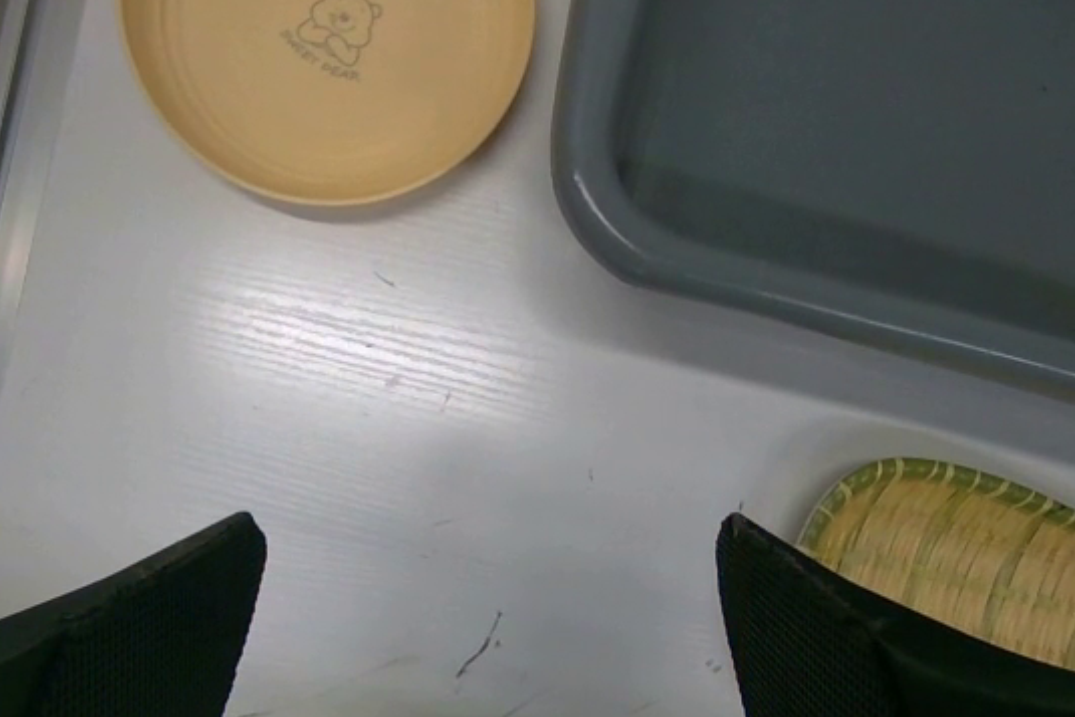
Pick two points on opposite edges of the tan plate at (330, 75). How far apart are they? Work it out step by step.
Actual span: about 18.3 cm
Opposite edges: (139, 75), (523, 75)
Span in pixels = 523 - 139 = 384 px
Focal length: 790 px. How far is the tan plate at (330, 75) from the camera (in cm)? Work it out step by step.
Depth = focal length * actual span / span in pixels = 790 * 18.3 / 384 = 37.6 cm
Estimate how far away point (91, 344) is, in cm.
39.4
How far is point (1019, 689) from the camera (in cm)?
6.7
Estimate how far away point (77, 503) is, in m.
0.396
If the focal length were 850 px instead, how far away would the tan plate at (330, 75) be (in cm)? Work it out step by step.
Depth = focal length * actual span / span in pixels = 850 * 18.3 / 384 = 40.5 cm
